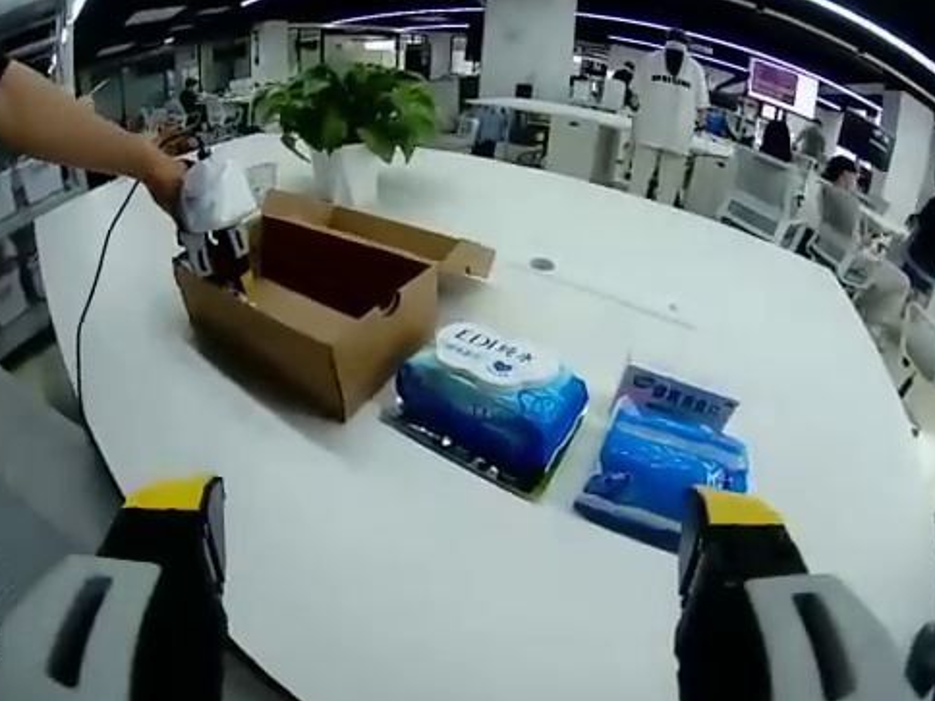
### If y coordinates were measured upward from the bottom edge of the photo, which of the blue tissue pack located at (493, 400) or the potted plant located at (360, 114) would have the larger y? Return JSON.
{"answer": "the potted plant"}

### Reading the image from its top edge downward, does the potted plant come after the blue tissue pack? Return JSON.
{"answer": "no"}

